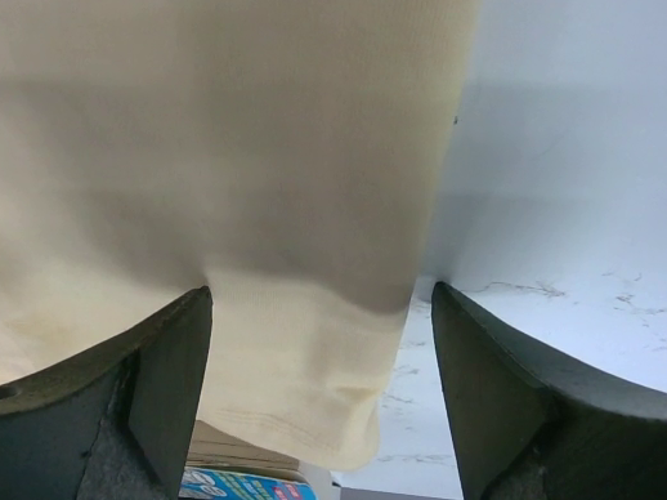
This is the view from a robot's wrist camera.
[request] Looking at this photo, what's the depth of the spot at <30, 26>? A rough figure will do.
[reply] ~9 centimeters
[request] Looking at this photo, is the spot at <489, 244> or the spot at <16, 23> farther from where the picture was taken?
[reply] the spot at <489, 244>
[request] The spot at <222, 436> is it farther from camera than the spot at <339, 71>?
[reply] yes
[request] What is the depth value of the spot at <424, 339>? A rough figure will do.
[reply] ~17 centimeters
[request] How far does the camera sit from the spot at <327, 50>? A rough figure will do.
[reply] ~9 centimeters
